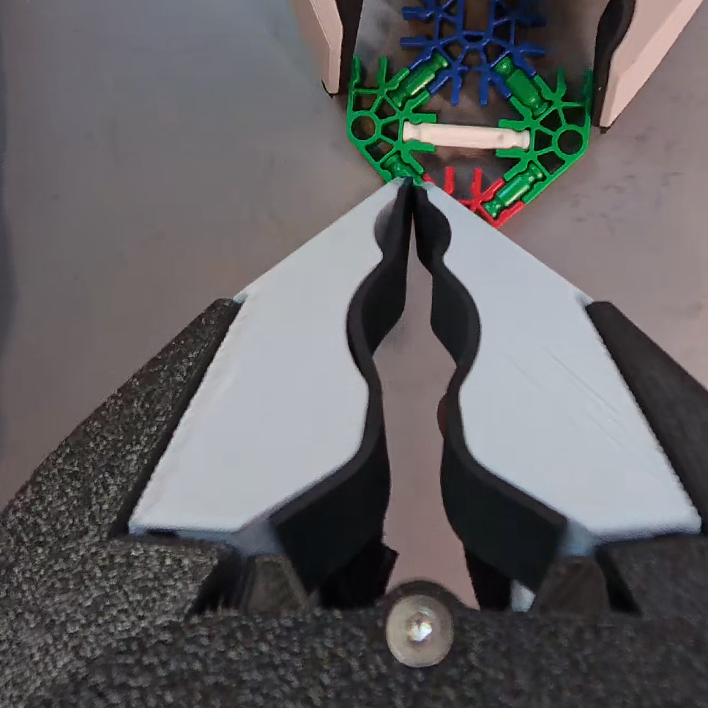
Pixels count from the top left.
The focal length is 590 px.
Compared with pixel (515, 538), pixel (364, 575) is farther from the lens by 12.0 centimetres.
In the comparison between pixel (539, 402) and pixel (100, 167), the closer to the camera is pixel (539, 402).
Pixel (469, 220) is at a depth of 11.3 centimetres.
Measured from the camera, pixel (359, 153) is 15.7 centimetres away.
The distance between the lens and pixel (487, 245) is 10.7 centimetres.
